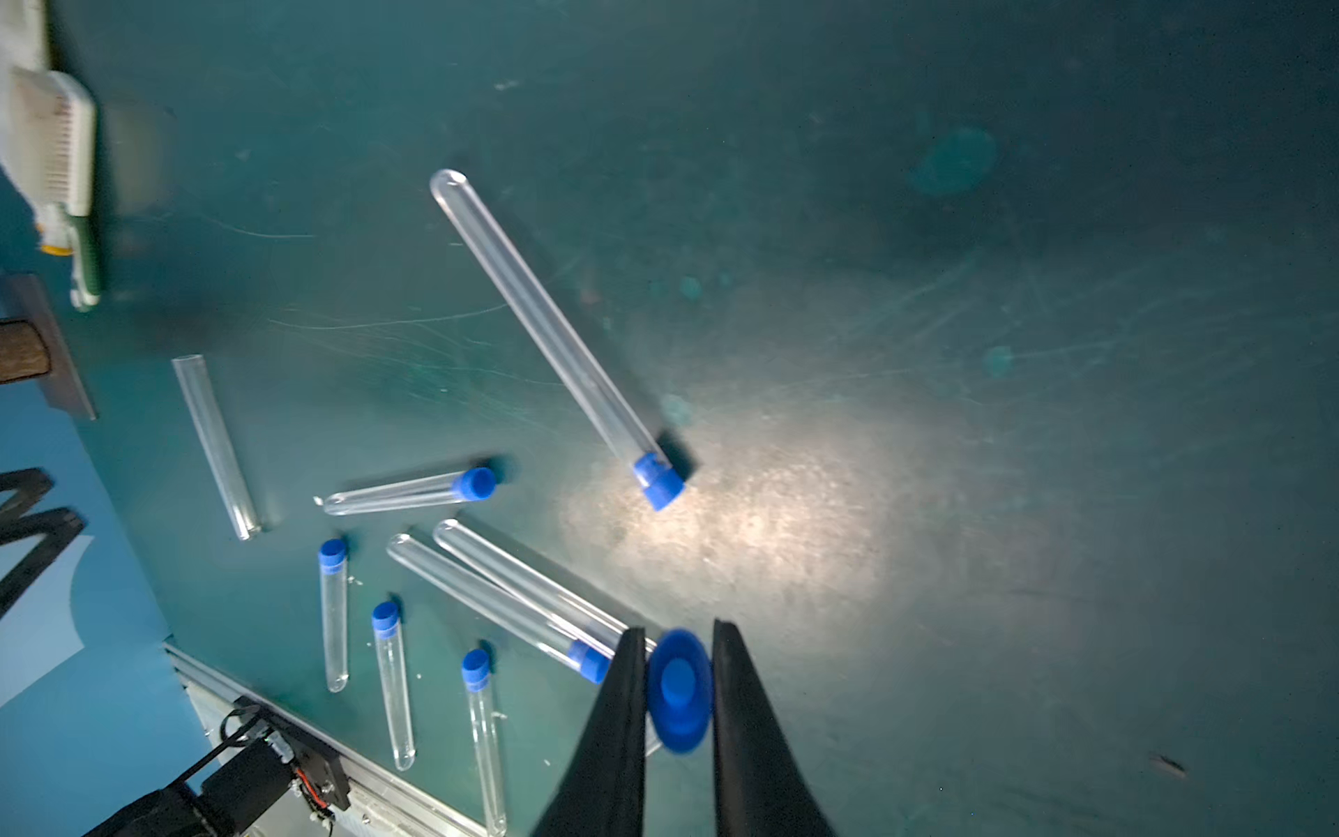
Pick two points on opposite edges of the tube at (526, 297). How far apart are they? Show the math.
Actual size ≈ 16.4 cm
Edge pixels: (436, 172), (672, 499)
Apparent size = √((672 - 436)² + (499 - 172)²) = 403 px
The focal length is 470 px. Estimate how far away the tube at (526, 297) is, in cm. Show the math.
Depth = focal length · actual size / apparent size = 470 · 16.4 / 403 = 19.1 cm
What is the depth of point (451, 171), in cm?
20.2
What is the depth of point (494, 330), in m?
0.220
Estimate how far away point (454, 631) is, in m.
0.311
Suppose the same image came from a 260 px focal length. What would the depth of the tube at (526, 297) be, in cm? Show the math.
Depth = focal length · actual size / apparent size = 260 · 16.4 / 403 = 10.6 cm
